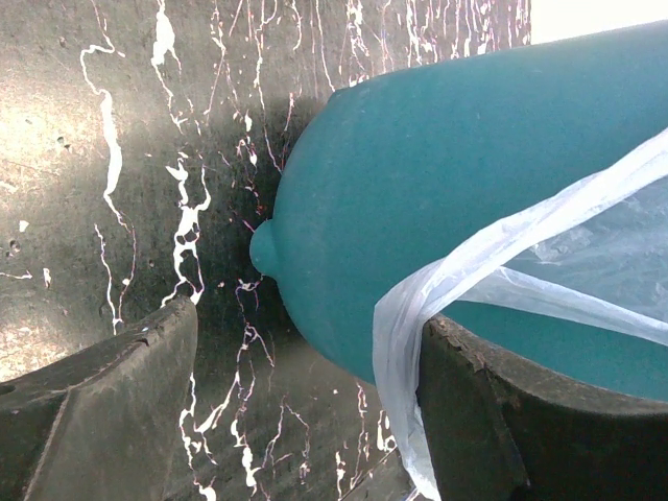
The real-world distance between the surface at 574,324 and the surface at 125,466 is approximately 150 millimeters.
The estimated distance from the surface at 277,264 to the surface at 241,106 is 100 millimeters.
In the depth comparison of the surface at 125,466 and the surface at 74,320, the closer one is the surface at 125,466.
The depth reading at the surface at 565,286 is 162 millimeters.
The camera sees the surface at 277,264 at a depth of 261 millimeters.
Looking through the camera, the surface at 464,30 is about 549 millimeters away.
